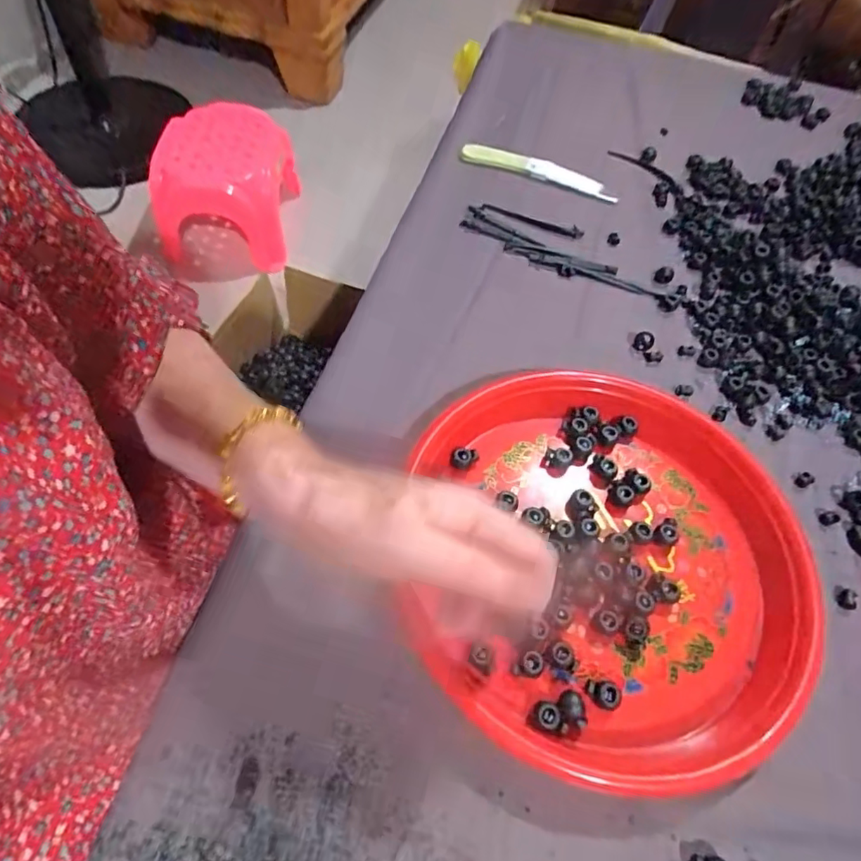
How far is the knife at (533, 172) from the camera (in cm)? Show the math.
Edge pixels: (460, 153), (617, 199)
True span across the line of sight ≈ 17.3 cm
Span in the image = sqrt((617 - 460)^2 + (199 - 153)^2) = 164 px
Focal length ≈ 560 px
Depth = focal length * true span / span in the image = 560 * 17.3 / 164 = 59.1 cm
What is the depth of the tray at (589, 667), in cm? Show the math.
Edge pixels: (396, 600), (823, 600)
True span across the line of sight ≈ 26.7 cm
Span in the image = 823 - 396 = 427 px
Depth = focal length * true span / span in the image = 560 * 26.7 / 427 = 35.0 cm
